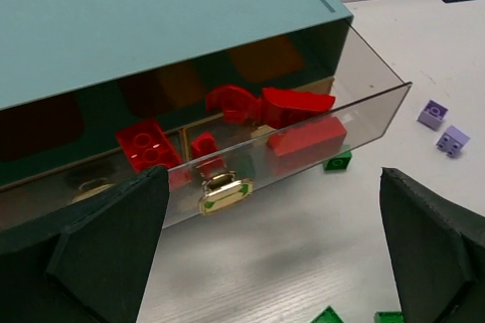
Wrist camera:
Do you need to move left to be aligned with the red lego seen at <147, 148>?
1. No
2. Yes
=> 2. Yes
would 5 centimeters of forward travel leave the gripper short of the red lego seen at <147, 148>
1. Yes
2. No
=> 1. Yes
